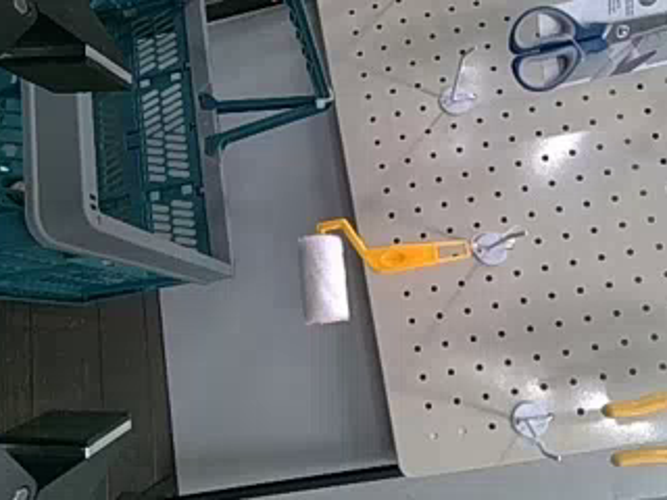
Depth of the spot at 399,107 from the viewer? [millimetres] Format: JSON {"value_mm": 515}
What's the 3D distance the spot at 399,107 to the spot at 536,276? [millimetres] Format: JSON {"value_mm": 241}
Tell me the distance from the viewpoint to the spot at 380,34. [millimetres] Format: JSON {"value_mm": 536}
Answer this for the image: the spot at 63,163 closer to the camera than the spot at 522,53? Format: JSON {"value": true}
From the camera, how far is the spot at 213,248? [millimetres] Format: JSON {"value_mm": 406}
the camera and the spot at 470,451 less than 300 mm apart? Format: JSON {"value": false}
Along the viewing direction, how far away is the spot at 536,276? [millimetres] Format: JSON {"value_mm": 458}
